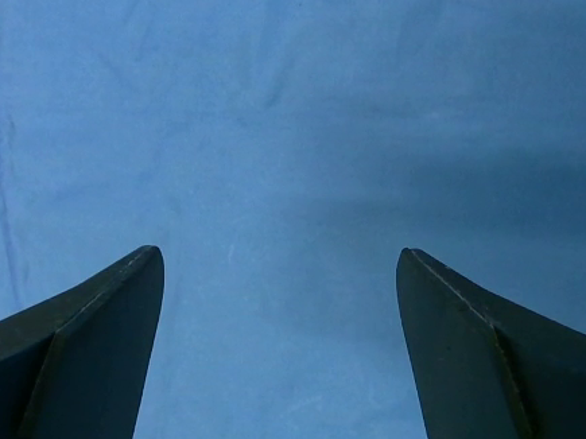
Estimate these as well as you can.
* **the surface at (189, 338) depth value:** 25.9 centimeters.
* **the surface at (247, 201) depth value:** 22.8 centimeters.
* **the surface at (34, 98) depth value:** 24.6 centimeters.
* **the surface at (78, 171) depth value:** 25.0 centimeters.
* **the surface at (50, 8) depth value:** 23.0 centimeters.
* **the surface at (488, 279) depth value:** 20.7 centimeters.
